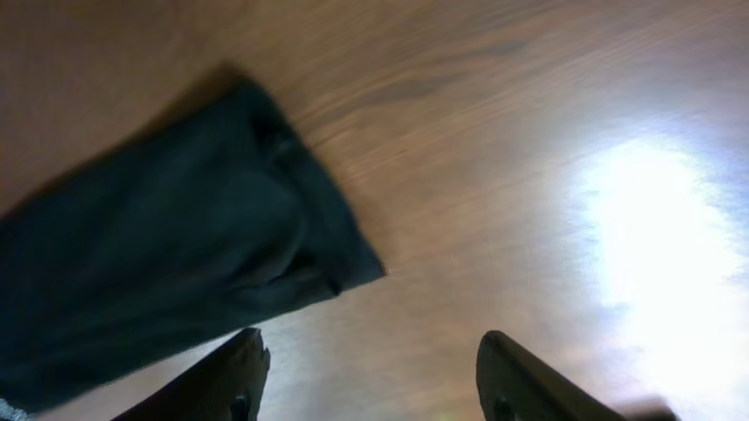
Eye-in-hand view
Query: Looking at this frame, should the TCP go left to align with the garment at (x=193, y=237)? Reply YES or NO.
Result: YES
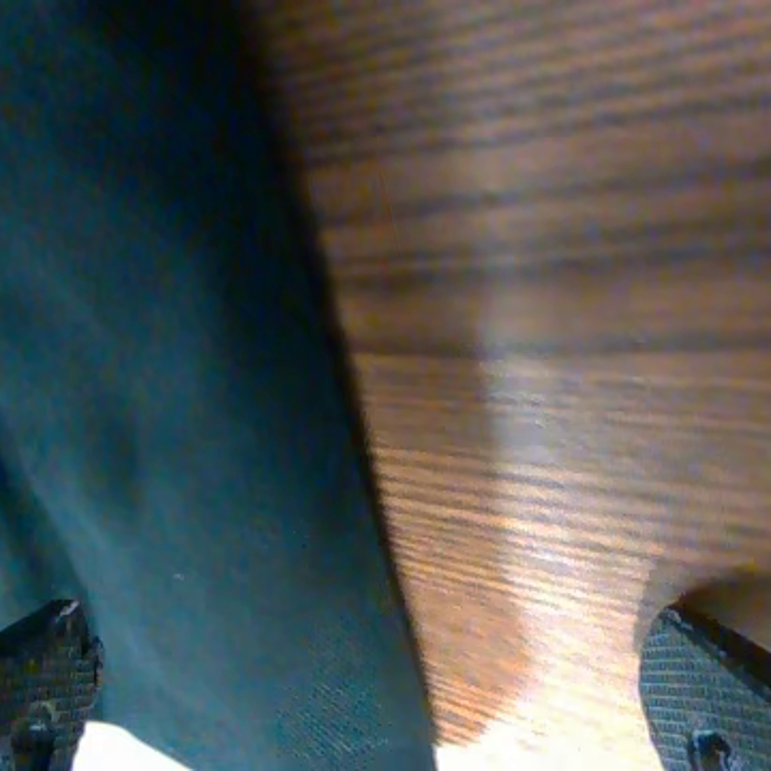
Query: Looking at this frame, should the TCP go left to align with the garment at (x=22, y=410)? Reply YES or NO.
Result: YES
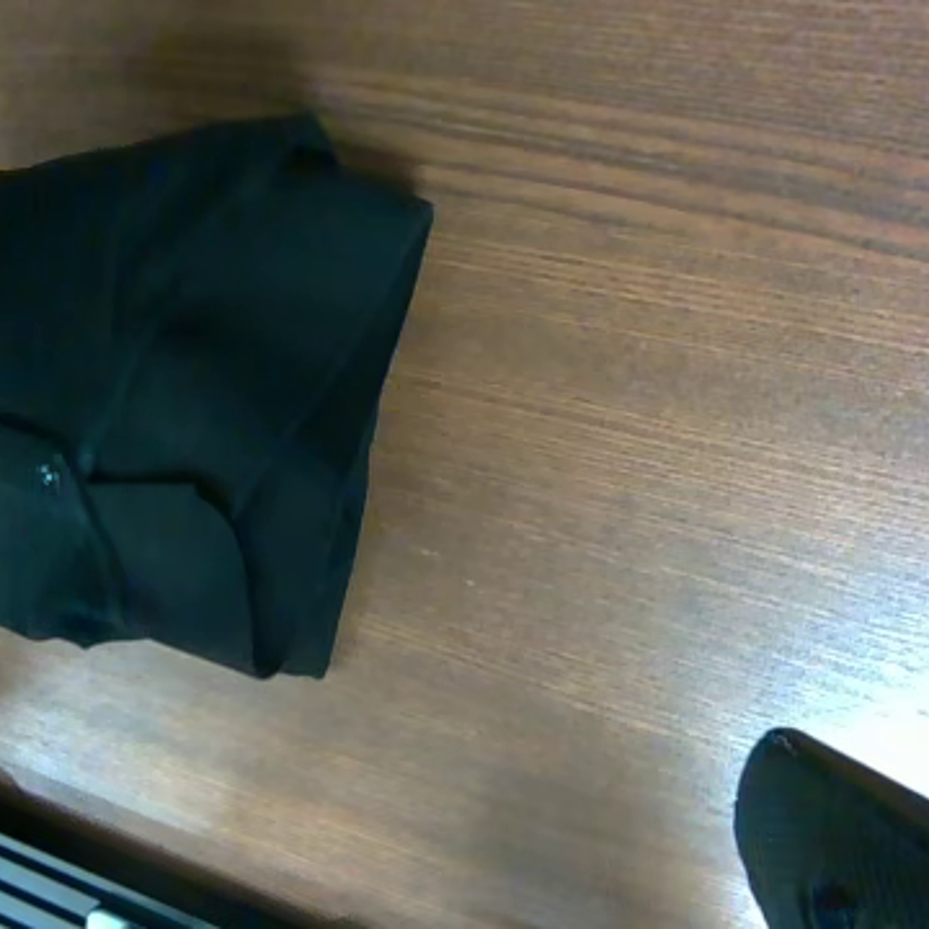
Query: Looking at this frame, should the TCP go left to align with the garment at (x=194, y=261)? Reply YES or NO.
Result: YES
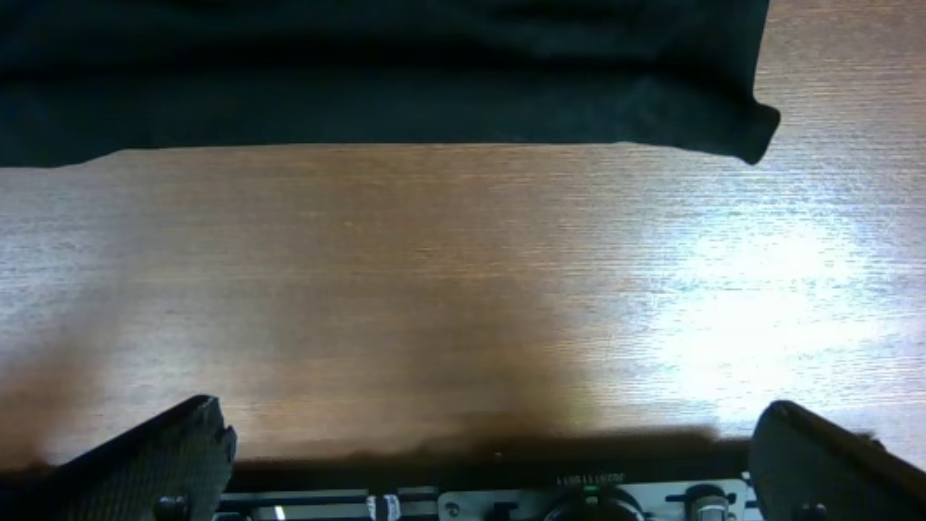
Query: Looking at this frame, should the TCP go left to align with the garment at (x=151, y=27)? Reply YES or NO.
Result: YES
